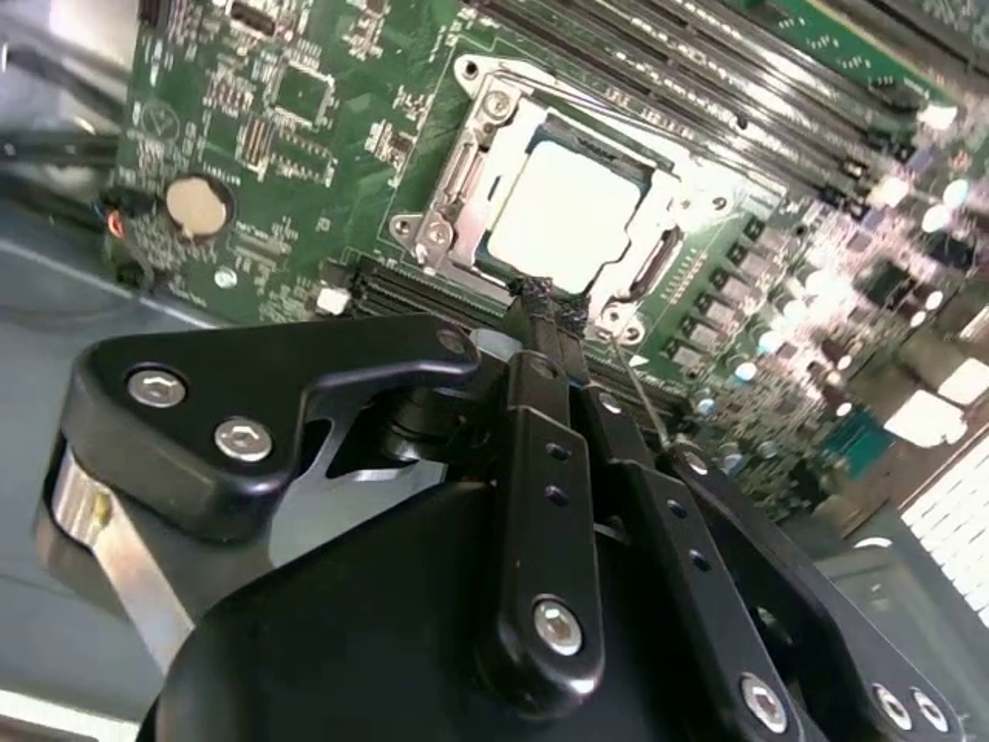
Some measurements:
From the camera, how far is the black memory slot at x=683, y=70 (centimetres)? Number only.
18.6

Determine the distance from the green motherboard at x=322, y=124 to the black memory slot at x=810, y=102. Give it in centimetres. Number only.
15.5

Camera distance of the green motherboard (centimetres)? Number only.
19.8

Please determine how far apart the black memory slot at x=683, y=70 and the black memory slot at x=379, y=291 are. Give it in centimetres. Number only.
12.4

